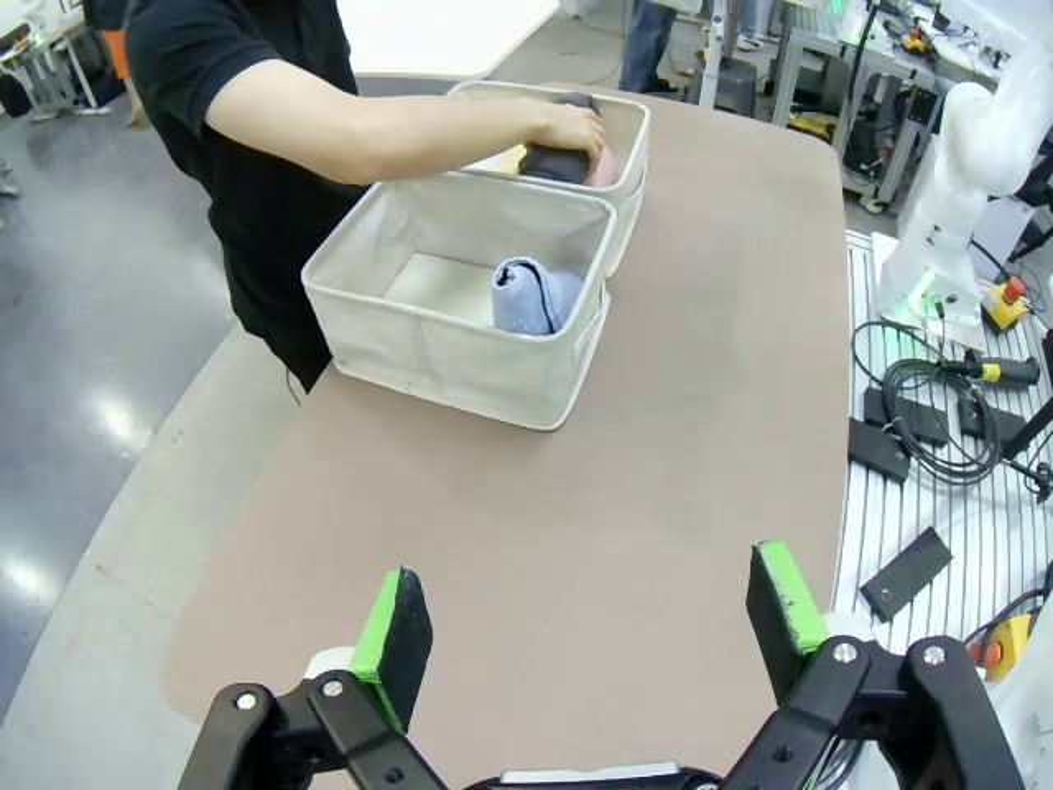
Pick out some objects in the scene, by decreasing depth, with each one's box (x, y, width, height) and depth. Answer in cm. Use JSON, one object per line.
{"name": "white table", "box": [772, 0, 164, 211], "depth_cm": 176.9}
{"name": "white table", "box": [912, 3, 90, 79], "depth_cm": 157.3}
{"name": "white table", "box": [339, 0, 219, 81], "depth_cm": 125.0}
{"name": "black rectangular plate", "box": [864, 387, 84, 61], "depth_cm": 75.3}
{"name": "white fabric storage bin", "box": [449, 82, 201, 194], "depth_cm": 75.2}
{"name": "black rectangular plate", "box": [958, 398, 69, 46], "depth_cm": 74.3}
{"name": "black rectangular plate", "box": [847, 418, 63, 66], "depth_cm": 73.9}
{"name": "white fabric storage bin", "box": [303, 173, 314, 257], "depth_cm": 72.8}
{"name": "black rectangular plate", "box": [860, 527, 93, 95], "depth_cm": 62.4}
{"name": "rolled blue cloth", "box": [492, 257, 90, 79], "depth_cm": 56.2}

